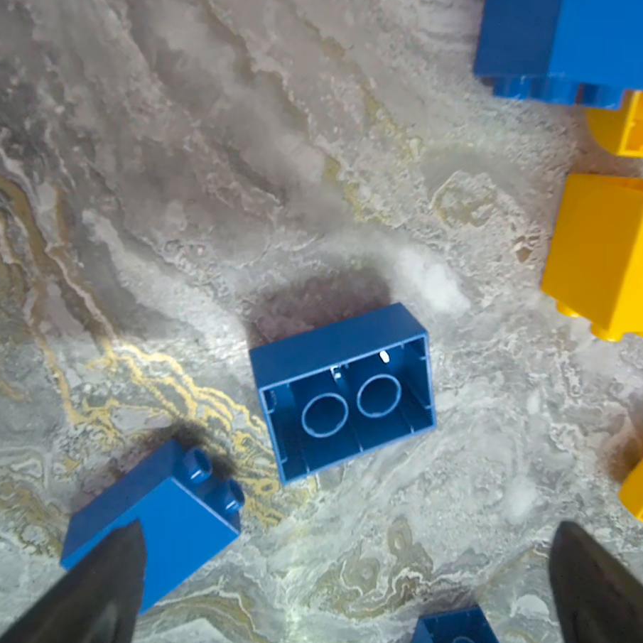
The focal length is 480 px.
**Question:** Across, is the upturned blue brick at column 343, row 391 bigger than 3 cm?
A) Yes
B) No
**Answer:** A

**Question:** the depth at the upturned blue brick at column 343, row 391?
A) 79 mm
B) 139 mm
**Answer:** B

